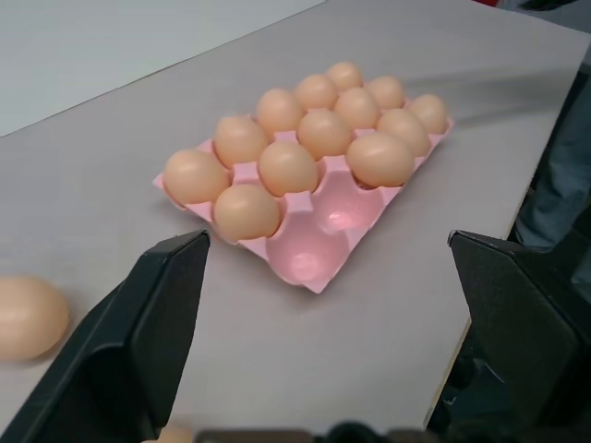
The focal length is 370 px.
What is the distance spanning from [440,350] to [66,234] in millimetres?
235

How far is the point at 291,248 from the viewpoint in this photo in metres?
0.22

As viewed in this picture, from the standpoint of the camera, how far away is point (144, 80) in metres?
0.36

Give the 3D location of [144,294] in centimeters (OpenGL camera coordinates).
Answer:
(-2.7, -1.3, -6.6)

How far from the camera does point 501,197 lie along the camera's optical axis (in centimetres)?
28.4

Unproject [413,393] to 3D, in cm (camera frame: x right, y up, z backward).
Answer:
(5.9, -8.6, -18.1)

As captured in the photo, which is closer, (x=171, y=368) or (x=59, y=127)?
(x=171, y=368)

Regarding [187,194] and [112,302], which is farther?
[187,194]

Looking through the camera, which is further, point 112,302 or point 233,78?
point 233,78

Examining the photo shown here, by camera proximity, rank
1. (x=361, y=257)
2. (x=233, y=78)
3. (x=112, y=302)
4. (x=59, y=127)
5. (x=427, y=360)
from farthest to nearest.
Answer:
(x=233, y=78)
(x=59, y=127)
(x=361, y=257)
(x=427, y=360)
(x=112, y=302)

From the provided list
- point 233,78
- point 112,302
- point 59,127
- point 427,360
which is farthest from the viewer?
point 233,78

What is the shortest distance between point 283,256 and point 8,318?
0.14 metres

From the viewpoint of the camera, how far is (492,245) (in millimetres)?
83

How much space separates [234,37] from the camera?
445 mm

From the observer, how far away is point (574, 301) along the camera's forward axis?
0.06 meters

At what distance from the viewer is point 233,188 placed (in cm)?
21.4

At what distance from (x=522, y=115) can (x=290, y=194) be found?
0.29 meters

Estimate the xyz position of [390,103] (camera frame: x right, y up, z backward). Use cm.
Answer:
(8.1, 10.3, -31.3)

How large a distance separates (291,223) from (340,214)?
0.128 feet

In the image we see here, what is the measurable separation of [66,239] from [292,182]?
0.480 feet

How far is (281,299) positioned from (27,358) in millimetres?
130

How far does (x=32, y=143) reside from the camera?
28.3 cm

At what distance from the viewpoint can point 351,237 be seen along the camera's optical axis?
21.6cm
